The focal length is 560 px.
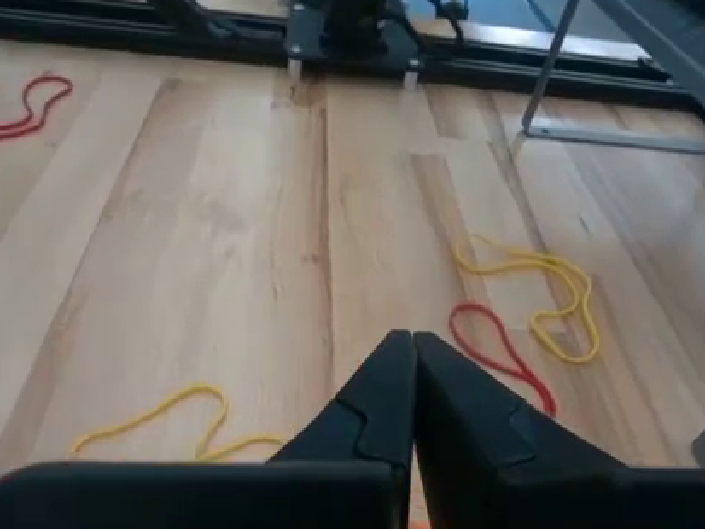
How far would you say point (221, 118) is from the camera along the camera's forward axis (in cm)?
43.4

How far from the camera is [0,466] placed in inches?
8.73

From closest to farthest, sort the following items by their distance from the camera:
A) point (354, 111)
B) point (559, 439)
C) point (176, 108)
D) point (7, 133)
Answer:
point (559, 439)
point (7, 133)
point (176, 108)
point (354, 111)

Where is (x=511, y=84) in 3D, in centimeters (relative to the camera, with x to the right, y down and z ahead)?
(15.6, -17.7, 53.5)

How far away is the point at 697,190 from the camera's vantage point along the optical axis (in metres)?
0.450

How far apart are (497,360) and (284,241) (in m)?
0.144

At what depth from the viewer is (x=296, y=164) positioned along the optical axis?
40.2 cm

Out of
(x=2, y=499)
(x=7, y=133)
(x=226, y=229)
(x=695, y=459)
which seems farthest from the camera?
(x=7, y=133)

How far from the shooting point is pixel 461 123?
481mm

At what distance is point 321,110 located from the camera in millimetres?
464

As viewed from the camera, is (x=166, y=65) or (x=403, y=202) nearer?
(x=403, y=202)

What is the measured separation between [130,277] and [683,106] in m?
0.555

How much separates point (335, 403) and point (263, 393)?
0.640 feet

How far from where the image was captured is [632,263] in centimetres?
36.6

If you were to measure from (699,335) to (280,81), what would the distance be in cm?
38.0

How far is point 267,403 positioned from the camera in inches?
10.11

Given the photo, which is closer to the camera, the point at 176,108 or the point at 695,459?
the point at 695,459

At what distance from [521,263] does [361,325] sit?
12.1 cm

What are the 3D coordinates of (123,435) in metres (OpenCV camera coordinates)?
(-0.097, 0.073, 0.237)

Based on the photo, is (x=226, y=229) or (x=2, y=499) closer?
(x=2, y=499)

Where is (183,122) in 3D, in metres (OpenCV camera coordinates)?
(-0.129, -0.109, 0.425)

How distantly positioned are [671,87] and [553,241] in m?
0.311

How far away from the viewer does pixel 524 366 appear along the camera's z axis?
28.9 centimetres
